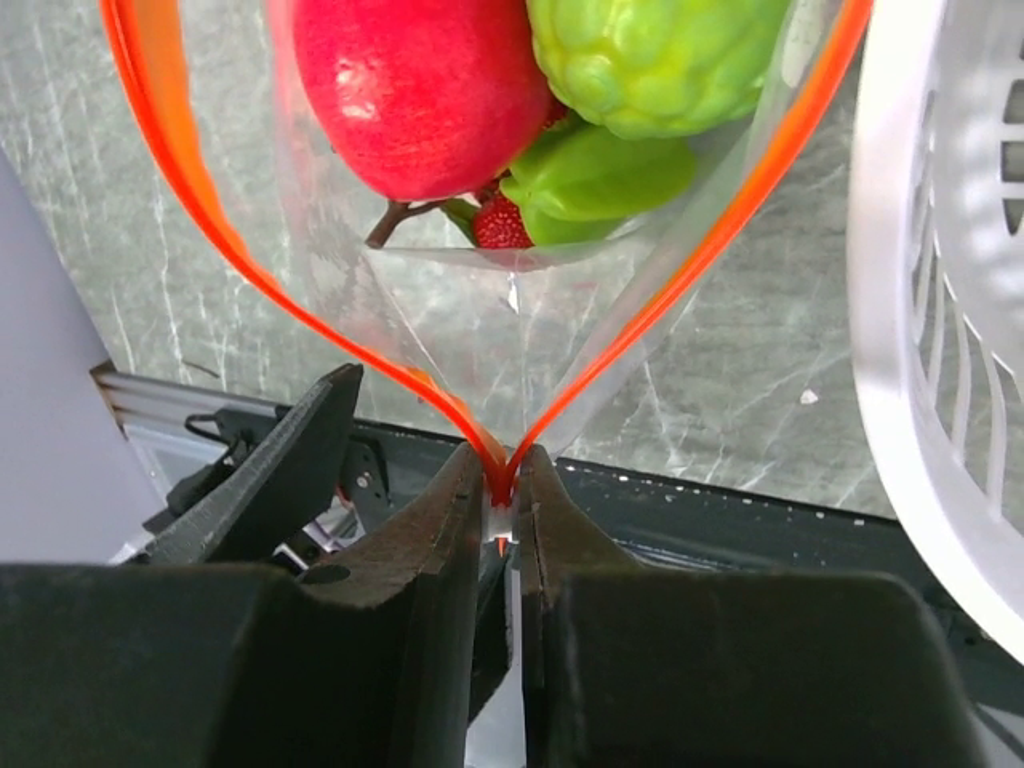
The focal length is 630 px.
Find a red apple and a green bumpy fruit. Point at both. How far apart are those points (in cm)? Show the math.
Red apple: at (428, 92), depth ≈ 16.7 cm
Green bumpy fruit: at (645, 68), depth ≈ 15.8 cm
Difference across the image ≈ 5.6 cm
Depth difference = 16.7 - 15.8 = 0.9 cm
Total distance = sqrt(difference across the image^2 + depth difference^2) = sqrt(5.6^2 + 0.9^2) = 5.7 cm
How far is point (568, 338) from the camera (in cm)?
38.7
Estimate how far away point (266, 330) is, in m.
0.520
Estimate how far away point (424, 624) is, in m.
0.051
